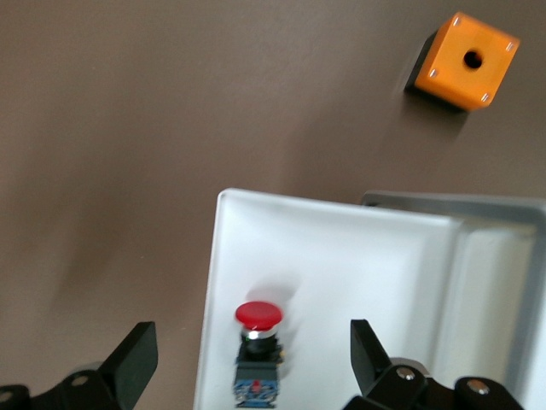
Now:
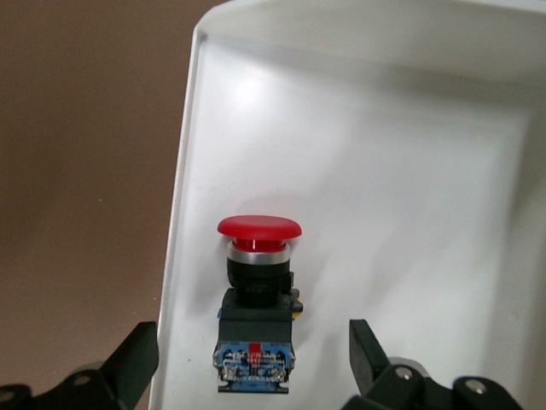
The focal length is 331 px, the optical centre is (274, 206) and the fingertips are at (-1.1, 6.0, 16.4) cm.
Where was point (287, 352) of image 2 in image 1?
[275, 385]
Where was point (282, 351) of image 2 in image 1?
[272, 385]
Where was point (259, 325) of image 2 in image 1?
[258, 370]
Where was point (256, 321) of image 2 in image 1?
[257, 368]
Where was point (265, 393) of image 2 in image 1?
[262, 407]
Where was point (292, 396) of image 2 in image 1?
[279, 408]
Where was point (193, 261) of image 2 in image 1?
[219, 329]
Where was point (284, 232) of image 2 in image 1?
[273, 320]
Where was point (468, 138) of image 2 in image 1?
[387, 252]
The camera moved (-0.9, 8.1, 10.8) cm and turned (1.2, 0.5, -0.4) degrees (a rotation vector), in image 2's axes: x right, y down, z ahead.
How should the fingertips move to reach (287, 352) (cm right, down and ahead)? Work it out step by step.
In image 1: (275, 385)
Lens distortion: small
Without the rotation = (275, 385) rotated by (-1.2, -0.5, 0.4) degrees = (271, 394)
Parallax in y = 394 - 352 = 42 px
Pixels from centre = 394 - 206 = 188 px
Depth = (focal length * move down - pixels from centre * move ahead) / parallax = (331 * 8.1 - 188 * 10.8) / 42 = (2681.1 - 2030.4) / 42 = 650.7 / 42 = 15.5 cm
Right of the camera = (x - centre x) * depth / focal length = (287 - 274) * 15.5 / 331 = 0.6 cm
Down from the camera = (y - centre y) * depth / focal length = (352 - 206) * 15.5 / 331 = 6.8 cm
From the fingertips = (right, down, depth) - fingertips = (0.6, 6.8, 15.5) - (-1.1, 6.0, 16.4) = (1.7, 0.8, -0.9) cm
Between the fingers? yes
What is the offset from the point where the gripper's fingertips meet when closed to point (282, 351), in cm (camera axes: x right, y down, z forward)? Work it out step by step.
In image 1: (272, 385)
Lens distortion: small
Without the rotation = (272, 385) rotated by (-1.2, -0.5, 0.4) degrees = (268, 394)
Parallax in y = 394 - 351 = 43 px
Pixels from centre = 394 - 206 = 188 px
Depth = (focal length * move down - pixels from centre * move ahead) / parallax = (331 * 8.1 - 188 * 10.8) / 43 = (2681.1 - 2030.4) / 43 = 650.7 / 43 = 15.1 cm
Right of the camera = (x - centre x) * depth / focal length = (282 - 274) * 15.1 / 331 = 0.4 cm
Down from the camera = (y - centre y) * depth / focal length = (351 - 206) * 15.1 / 331 = 6.6 cm
From the fingertips = (right, down, depth) - fingertips = (0.4, 6.6, 15.1) - (-1.1, 6.0, 16.4) = (1.5, 0.6, -1.3) cm
Between the fingers? yes
